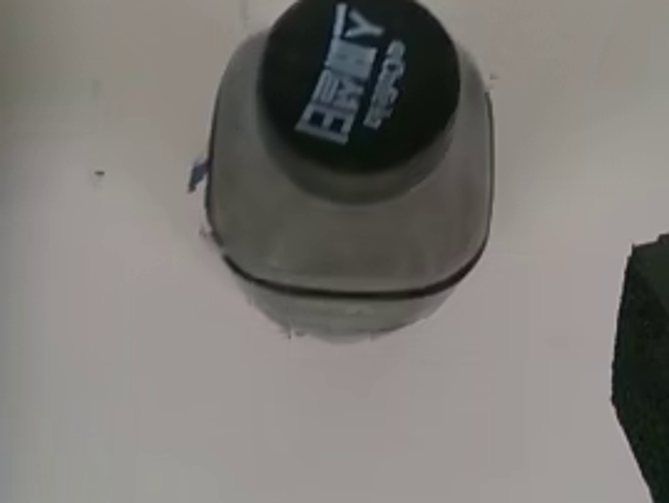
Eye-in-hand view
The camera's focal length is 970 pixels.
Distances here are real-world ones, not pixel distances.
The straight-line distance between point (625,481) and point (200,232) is 6.5 inches.
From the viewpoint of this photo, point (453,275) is 9.0 inches away.
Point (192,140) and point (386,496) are 5.5 inches apart.
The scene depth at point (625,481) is 12.8 inches.
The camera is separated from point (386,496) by 12.8 inches.
